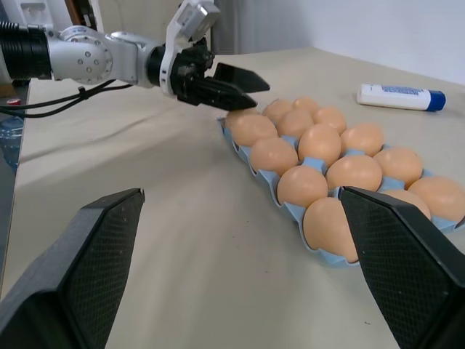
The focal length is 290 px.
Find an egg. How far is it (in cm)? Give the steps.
Pixel: (327, 232)
Opposite edges: (317, 200), (333, 254)
Size in pixels = √((333 − 317)² + (254 − 200)²) = 56 px
True size ≈ 3.9 cm
Distance = focal length × true size ÷ size in pixels = 290 × 3.9 ÷ 56 = 20.2 cm
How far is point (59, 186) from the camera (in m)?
0.299
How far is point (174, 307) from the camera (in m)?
0.185
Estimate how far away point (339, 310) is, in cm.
18.5
